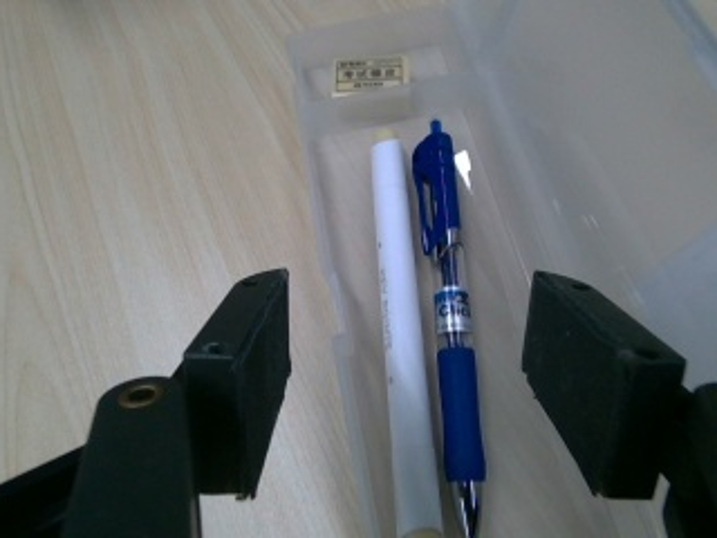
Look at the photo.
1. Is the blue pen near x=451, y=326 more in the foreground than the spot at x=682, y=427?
no
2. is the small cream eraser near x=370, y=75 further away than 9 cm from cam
yes
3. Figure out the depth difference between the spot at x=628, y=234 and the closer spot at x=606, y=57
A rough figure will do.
3 cm
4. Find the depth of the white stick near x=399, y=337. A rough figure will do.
16 cm
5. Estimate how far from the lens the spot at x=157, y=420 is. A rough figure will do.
6 cm
